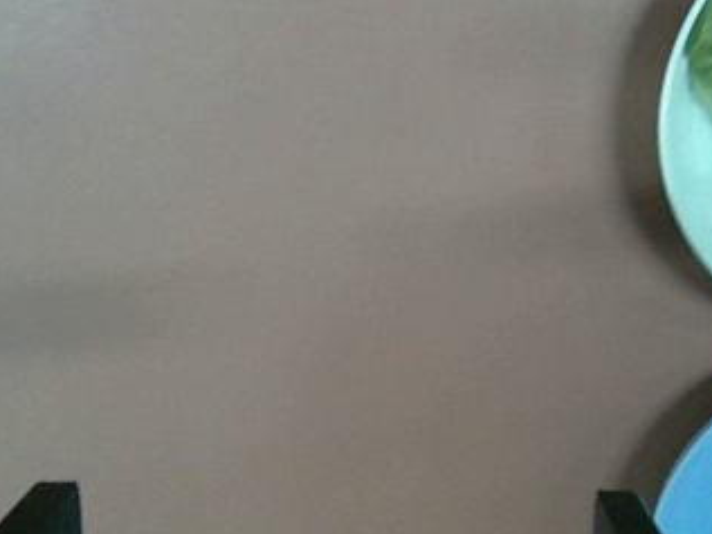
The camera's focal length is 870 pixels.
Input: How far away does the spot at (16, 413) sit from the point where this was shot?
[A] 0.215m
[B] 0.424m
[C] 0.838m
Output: [B] 0.424m
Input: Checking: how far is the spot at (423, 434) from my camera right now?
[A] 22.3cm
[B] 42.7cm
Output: [B] 42.7cm
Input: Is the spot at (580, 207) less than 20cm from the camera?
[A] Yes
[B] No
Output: [B] No
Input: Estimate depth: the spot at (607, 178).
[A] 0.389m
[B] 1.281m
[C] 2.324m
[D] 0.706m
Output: [A] 0.389m
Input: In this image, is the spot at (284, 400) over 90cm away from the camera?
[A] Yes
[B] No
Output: [B] No
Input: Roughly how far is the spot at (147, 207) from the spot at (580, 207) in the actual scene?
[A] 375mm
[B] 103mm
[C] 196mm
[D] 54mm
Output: [C] 196mm
